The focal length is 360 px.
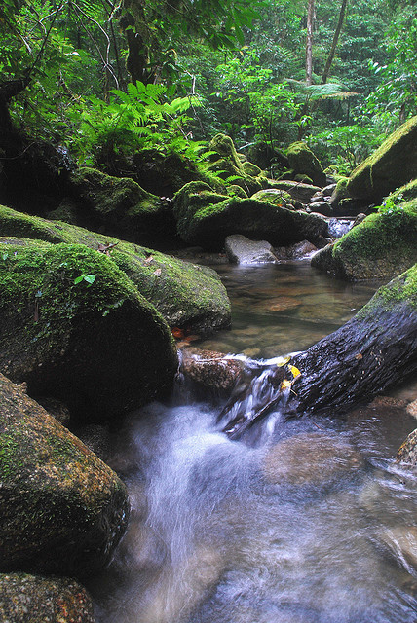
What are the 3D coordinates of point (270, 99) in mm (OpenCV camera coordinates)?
(2876, -9851, 16875)

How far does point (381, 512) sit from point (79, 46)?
1424 centimetres

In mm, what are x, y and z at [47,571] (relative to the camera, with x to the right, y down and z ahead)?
(-655, 1059, 1475)

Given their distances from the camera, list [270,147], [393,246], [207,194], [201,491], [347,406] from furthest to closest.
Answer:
[270,147]
[207,194]
[393,246]
[347,406]
[201,491]

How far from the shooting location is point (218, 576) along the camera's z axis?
1.76 metres

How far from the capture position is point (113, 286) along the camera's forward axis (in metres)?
2.41

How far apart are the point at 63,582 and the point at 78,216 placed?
22.3 ft

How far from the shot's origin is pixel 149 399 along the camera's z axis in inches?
119

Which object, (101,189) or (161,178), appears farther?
(161,178)

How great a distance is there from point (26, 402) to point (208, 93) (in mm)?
21671

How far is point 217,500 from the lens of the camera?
7.49 ft

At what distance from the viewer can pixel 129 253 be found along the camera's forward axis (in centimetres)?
445

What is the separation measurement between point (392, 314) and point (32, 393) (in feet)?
9.38

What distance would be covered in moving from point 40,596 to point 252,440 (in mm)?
1735

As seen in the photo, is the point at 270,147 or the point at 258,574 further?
the point at 270,147

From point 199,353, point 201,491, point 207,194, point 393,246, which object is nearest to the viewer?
point 201,491

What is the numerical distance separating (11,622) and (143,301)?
71.0 inches

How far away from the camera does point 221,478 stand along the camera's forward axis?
247cm

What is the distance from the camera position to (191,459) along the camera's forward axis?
2.69 m

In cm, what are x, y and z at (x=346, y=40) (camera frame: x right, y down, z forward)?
(1120, -2204, 2948)

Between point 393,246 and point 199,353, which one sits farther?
point 393,246

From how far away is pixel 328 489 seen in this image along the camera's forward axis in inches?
86.2

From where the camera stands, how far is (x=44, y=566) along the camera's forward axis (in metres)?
1.47
